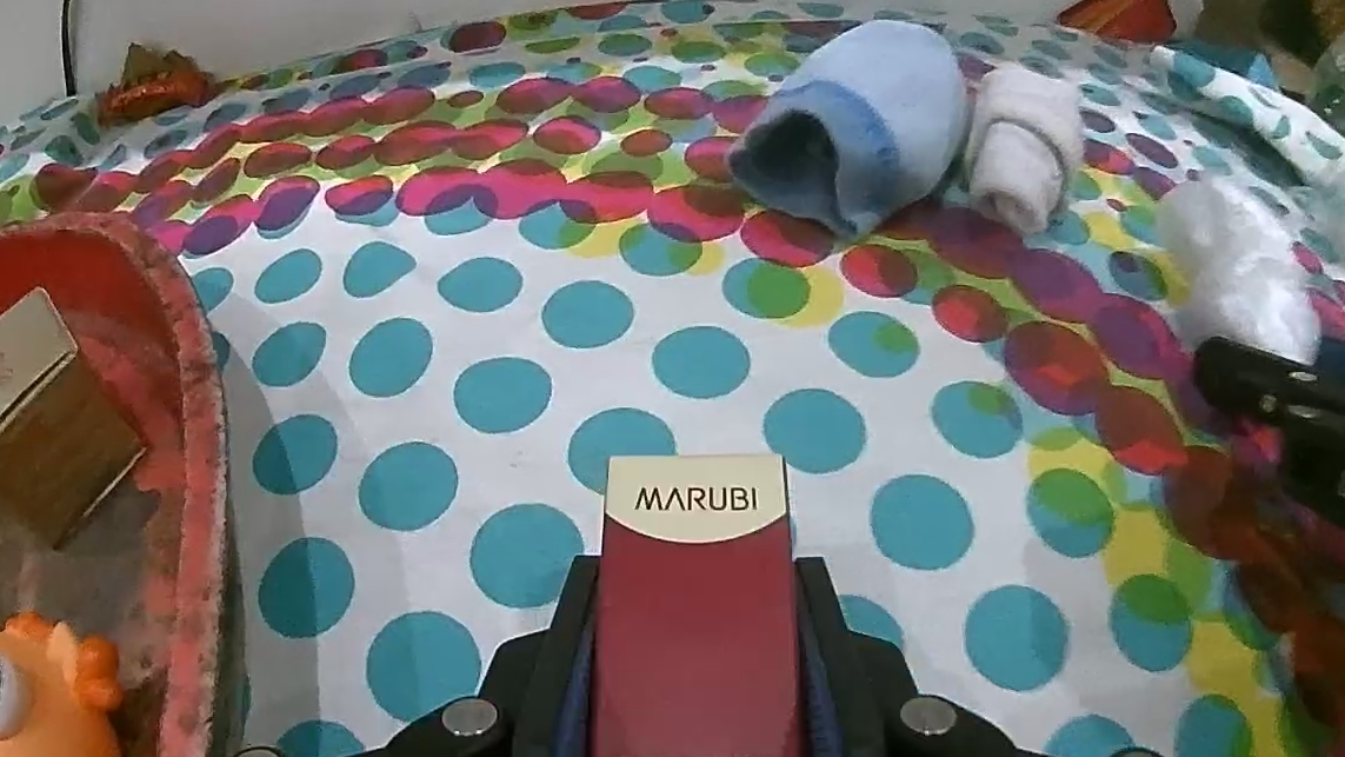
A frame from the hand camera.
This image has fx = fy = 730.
Tell me the distance from the camera to the red oval tray. Report lengths in centimetres. Reply in plain English. -> It's 13.4 cm away.
From end to end, how long is the cream top printed MARUBI, in centimetres? Reply in plain English. -> I make the cream top printed MARUBI about 2.7 cm.
Which sits further from the lens, the polka-dot tablecloth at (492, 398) or the cream top printed MARUBI? Reply in plain English. -> The polka-dot tablecloth is the more distant one.
